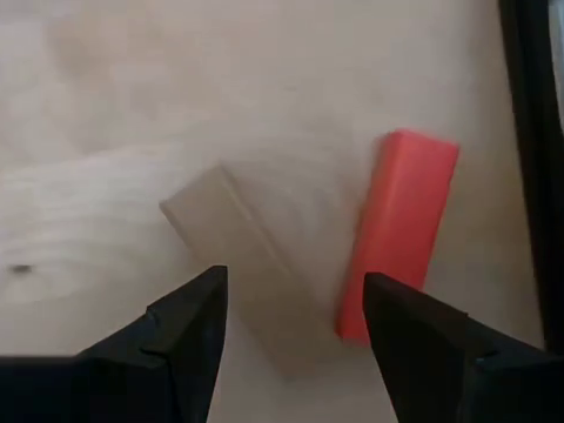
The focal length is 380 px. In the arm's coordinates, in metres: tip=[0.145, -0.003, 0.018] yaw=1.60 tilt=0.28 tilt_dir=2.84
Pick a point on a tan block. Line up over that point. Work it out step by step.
Tan block: pixel (248, 282)
Where the gripper would land: (281, 257)
Offset right in the picture ≈ -0.012 m
Offset up in the picture ≈ -0.010 m
Picture right, in the arm's axes = (cos(yaw), sin(yaw)) = (cos(1.60), sin(1.60)) = (-0.029, 1.000)
Picture up, in the arm's axes = (-sin(yaw), cos(yaw)) = (-1.000, -0.029)
Move = offset right × picture right + offset up × picture up = -0.012 × (-0.029, 1.000) + (-0.010) × (-1.000, -0.029) = (0.010, -0.012) m
New position = tip + move = (0.145, -0.003) + (0.010, -0.012) = (0.155, -0.015) m
Distance to move = √(0.010² + (-0.012)²) = 0.016 m
Lined up already (within 0.02 m)? 0.016 < 0.02, so yes
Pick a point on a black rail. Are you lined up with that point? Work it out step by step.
Black rail: pixel (541, 176)
Where the gripper would land: (281, 257)
Offset right in the picture ≈ 0.094 m
Offset up in the picture ≈ 0.030 m
Picture right, in the arm's axes = (cos(yaw), sin(yaw)) = (cos(1.60), sin(1.60)) = (-0.029, 1.000)
Picture up, in the arm's axes = (-sin(yaw), cos(yaw)) = (-1.000, -0.029)
Move = offset right × picture right + offset up × picture up = 0.094 × (-0.029, 1.000) + 0.030 × (-1.000, -0.029) = (-0.033, 0.093) m
New position = tip + move = (0.145, -0.003) + (-0.033, 0.093) = (0.112, 0.090) m
Distance to move = √((-0.033)² + 0.093²) = 0.099 m
Lined up (within 0.02 m)? 0.099 ≥ 0.02, so no
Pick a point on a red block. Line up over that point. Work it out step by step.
Red block: pixel (398, 235)
Where the gripper would land: (281, 257)
Offset right in the picture ≈ 0.039 m
Offset up in the picture ≈ 0.009 m
Picture right, in the arm's axes = (cos(yaw), sin(yaw)) = (cos(1.60), sin(1.60)) = (-0.029, 1.000)
Picture up, in the arm's axes = (-sin(yaw), cos(yaw)) = (-1.000, -0.029)
Move = offset right × picture right + offset up × picture up = 0.039 × (-0.029, 1.000) + 0.009 × (-1.000, -0.029) = (-0.010, 0.039) m
New position = tip + move = (0.145, -0.003) + (-0.010, 0.039) = (0.135, 0.036) m
Distance to move = √((-0.010)² + 0.039²) = 0.040 m
Lined up already (within 0.02 m)? 0.040 ≥ 0.02, so no
